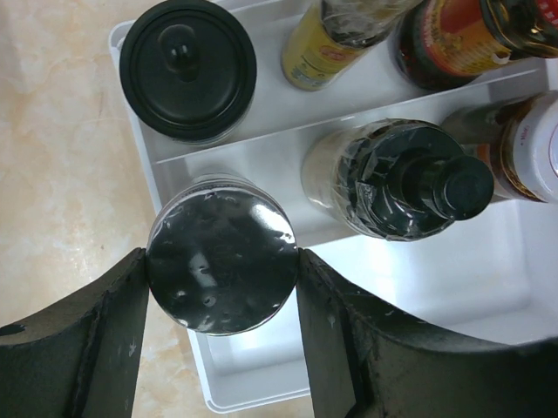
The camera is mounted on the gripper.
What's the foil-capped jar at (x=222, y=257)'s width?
About 5.6cm.
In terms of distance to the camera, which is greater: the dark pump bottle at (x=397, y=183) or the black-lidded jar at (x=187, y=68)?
The dark pump bottle.
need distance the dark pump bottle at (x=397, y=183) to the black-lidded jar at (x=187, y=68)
About 10.4cm.
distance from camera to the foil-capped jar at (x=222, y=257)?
About 13.3cm.
